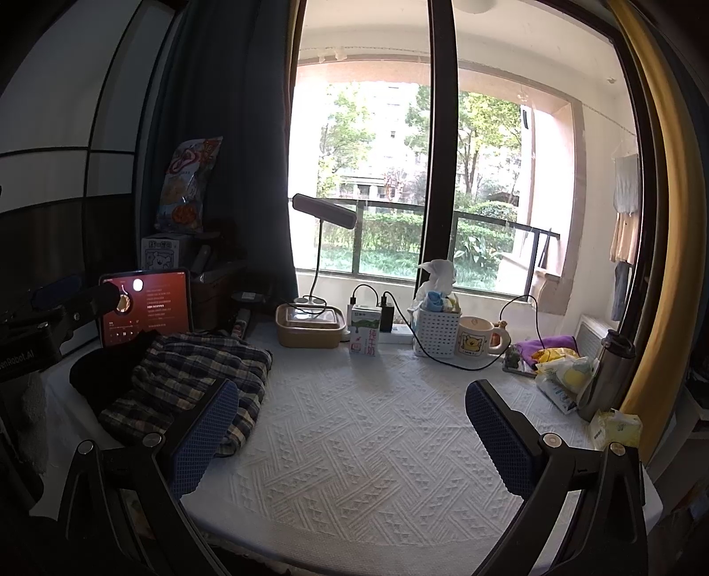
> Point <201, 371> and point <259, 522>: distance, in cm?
Estimated: 26.1 cm.
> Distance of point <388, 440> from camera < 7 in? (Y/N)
N
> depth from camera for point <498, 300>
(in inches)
Its depth is about 80.4 in.
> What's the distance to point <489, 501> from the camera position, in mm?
247 mm or so.
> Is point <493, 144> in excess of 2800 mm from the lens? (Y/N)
N
